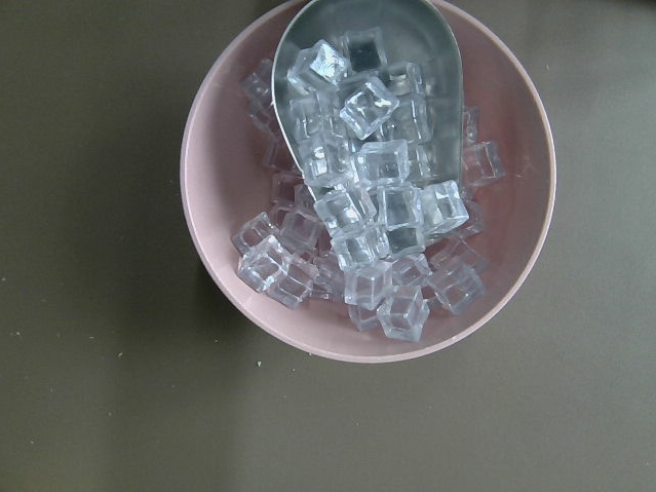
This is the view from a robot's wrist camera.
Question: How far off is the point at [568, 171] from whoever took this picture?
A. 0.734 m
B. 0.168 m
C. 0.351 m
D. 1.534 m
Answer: C.

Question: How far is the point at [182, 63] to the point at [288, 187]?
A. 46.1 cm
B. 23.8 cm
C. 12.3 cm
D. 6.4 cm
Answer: C.

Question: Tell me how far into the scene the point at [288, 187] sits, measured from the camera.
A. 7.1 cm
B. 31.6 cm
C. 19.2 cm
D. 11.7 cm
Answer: B.

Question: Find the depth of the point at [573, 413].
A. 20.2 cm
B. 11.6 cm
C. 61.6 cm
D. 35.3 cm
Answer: D.

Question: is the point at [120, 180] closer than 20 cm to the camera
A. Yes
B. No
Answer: B.

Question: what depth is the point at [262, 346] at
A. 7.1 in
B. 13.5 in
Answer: B.

